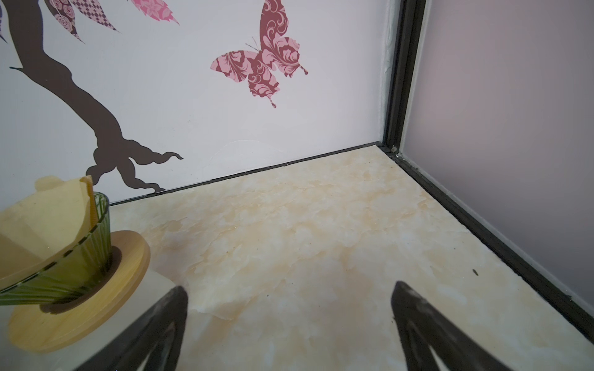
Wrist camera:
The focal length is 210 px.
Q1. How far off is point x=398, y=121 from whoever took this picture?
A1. Somewhere near 18.6 in.

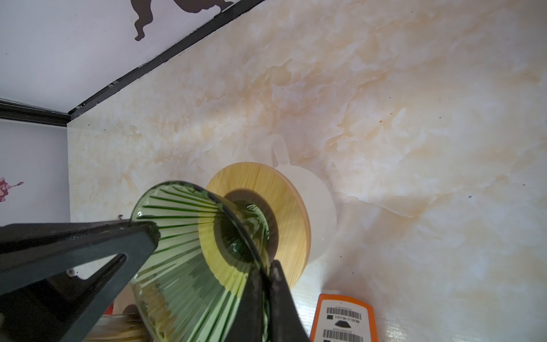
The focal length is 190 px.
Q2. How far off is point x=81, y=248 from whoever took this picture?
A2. Somewhere near 3.7 in.

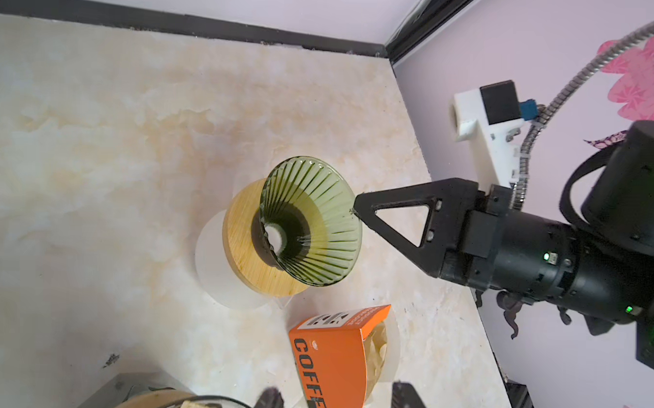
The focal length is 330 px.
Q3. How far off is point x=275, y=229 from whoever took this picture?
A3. Somewhere near 11.6 in.

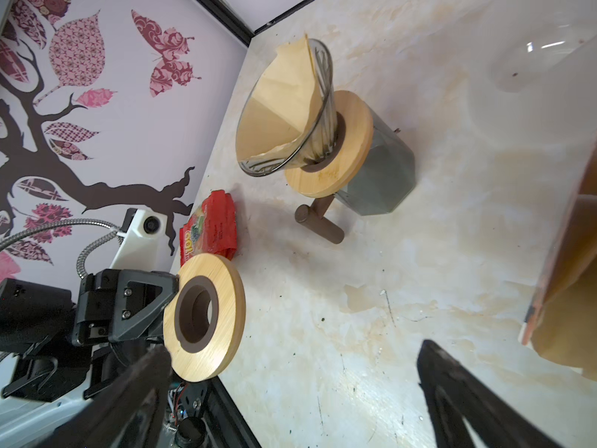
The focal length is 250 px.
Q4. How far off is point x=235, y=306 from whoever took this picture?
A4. Somewhere near 8.0 in.

